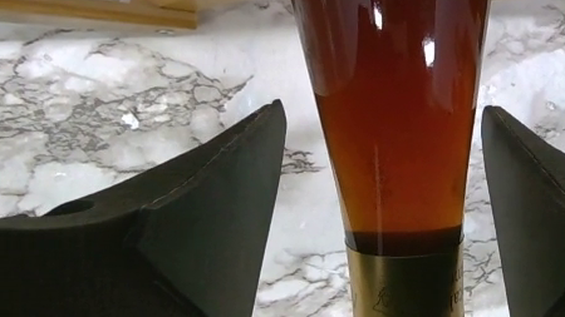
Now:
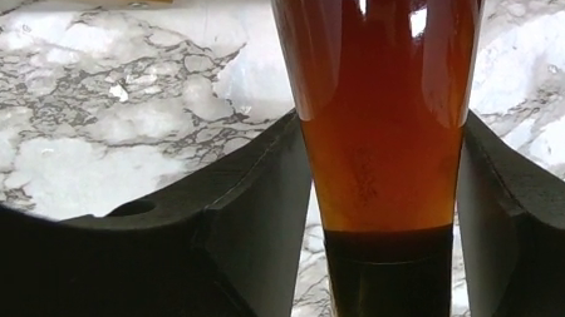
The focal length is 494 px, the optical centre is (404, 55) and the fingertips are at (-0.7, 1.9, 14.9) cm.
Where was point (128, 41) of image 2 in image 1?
[142, 72]
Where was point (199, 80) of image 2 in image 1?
[206, 110]
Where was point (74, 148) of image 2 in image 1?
[86, 173]
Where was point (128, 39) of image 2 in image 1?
[142, 69]
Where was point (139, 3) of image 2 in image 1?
[166, 30]
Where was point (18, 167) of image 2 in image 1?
[31, 190]
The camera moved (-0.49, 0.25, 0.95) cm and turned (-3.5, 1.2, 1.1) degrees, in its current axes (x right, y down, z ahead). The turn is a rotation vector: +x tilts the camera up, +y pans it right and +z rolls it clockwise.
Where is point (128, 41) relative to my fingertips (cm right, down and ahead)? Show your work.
In image 1: (142, 72)
Lens distortion: small
Without the rotation = (142, 72) rotated by (3.5, -1.2, -1.1) degrees = (129, 47)
Parallax in y = 47 − 41 = 6 px, too small to triangulate
Depth by eye ≈ 22.3 cm
Right of the camera = (x − centre x) × depth ÷ focal length = (128 − 404) × 22.3 ÷ 494 = -12.5 cm
Down from the camera = (y − centre y) × depth ÷ focal length = (41 − 55) × 22.3 ÷ 494 = -0.6 cm
From the fingertips = (right, down, depth) − fingertips = (-12.5, -0.6, 22.3) − (-0.7, 1.9, 14.9) = (-11.8, -2.5, 7.4) cm
Is that point where the fingertips would close? no
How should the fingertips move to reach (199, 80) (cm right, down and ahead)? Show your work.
In image 1: (206, 110)
Lens distortion: small
Without the rotation = (206, 110) rotated by (3.5, -1.2, -1.1) degrees = (196, 84)
Parallax in y = 84 − 80 = 4 px, too small to triangulate
Depth by eye ≈ 23.1 cm
Right of the camera = (x − centre x) × depth ÷ focal length = (199 − 404) × 23.1 ÷ 494 = -9.6 cm
Down from the camera = (y − centre y) × depth ÷ focal length = (80 − 55) × 23.1 ÷ 494 = 1.2 cm
From the fingertips = (right, down, depth) − fingertips = (-9.6, 1.2, 23.1) − (-0.7, 1.9, 14.9) = (-8.9, -0.7, 8.2) cm
Is that point where the fingertips would close? no
